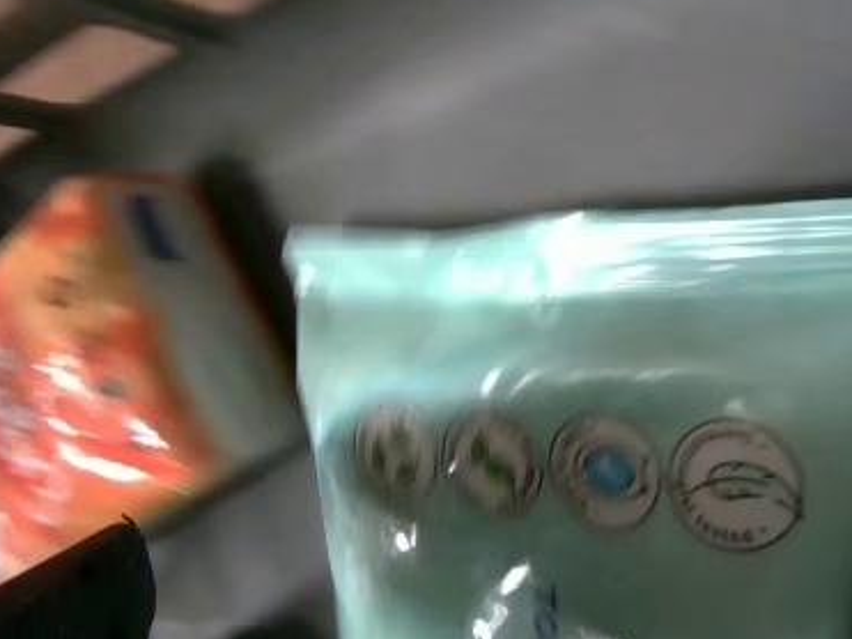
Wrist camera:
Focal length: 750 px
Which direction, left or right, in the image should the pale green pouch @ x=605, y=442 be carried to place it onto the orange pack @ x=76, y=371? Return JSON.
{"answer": "left"}

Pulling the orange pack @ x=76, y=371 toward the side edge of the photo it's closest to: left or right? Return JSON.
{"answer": "left"}

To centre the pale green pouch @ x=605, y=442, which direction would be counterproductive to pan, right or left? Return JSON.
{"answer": "left"}

